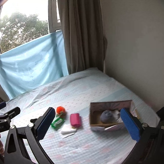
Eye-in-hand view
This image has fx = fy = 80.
Give me the depth of the green packet at (57, 121).
A. 300 mm
B. 472 mm
B
Give the 3D distance separating the white folded cloth at (67, 129) and the cardboard box at (93, 121).
A. 182 mm
B. 48 mm
C. 94 mm
A
What's the z-distance of the orange pompom at (60, 109) from the camera?
A. 862 mm
B. 1403 mm
C. 325 mm
D. 529 mm
D
